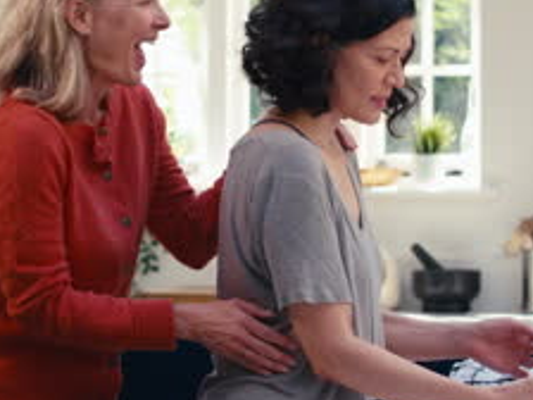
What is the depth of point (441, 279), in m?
5.227
